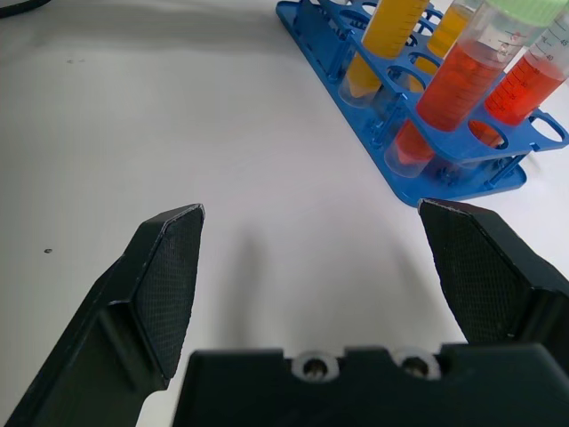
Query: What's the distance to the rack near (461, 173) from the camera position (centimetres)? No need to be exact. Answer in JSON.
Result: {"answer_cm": 24}
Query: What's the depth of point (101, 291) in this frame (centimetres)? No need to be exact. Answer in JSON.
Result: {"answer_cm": 6}
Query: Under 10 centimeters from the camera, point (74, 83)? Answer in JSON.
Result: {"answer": false}
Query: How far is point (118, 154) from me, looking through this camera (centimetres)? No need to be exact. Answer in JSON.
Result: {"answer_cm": 17}
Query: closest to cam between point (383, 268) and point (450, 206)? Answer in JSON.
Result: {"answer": "point (450, 206)"}
